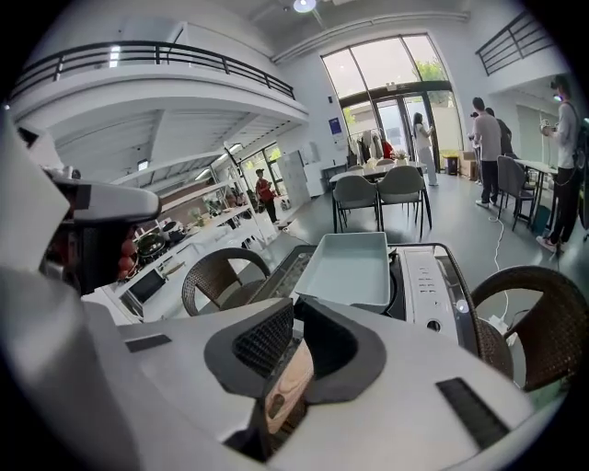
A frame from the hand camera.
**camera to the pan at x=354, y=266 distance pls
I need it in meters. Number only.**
0.3

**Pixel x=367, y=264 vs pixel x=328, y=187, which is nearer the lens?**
pixel x=367, y=264

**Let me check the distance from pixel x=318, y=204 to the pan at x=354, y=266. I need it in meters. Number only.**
3.4

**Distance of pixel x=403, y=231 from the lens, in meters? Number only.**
1.5

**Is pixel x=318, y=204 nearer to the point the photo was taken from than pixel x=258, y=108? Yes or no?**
No

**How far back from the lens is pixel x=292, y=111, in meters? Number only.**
2.9

